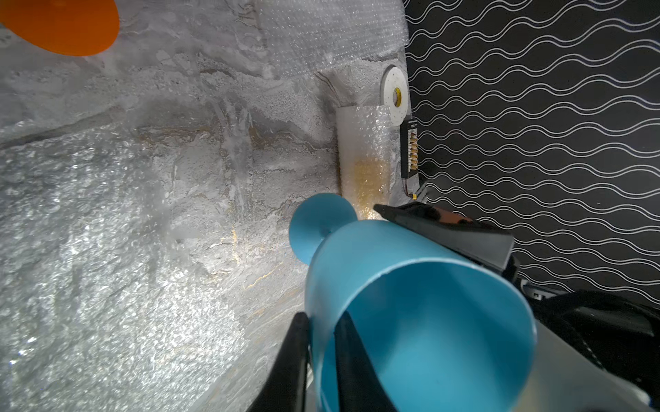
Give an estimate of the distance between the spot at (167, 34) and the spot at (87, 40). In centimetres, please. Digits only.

6.2

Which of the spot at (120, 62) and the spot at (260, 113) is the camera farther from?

spot at (260, 113)

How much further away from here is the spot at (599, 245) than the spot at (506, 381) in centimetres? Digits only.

42.7

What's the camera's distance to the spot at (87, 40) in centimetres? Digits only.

19.0

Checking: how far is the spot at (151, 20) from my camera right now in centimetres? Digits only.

21.9

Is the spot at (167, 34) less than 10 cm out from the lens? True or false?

False.

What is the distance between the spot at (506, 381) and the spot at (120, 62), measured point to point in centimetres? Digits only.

34.7

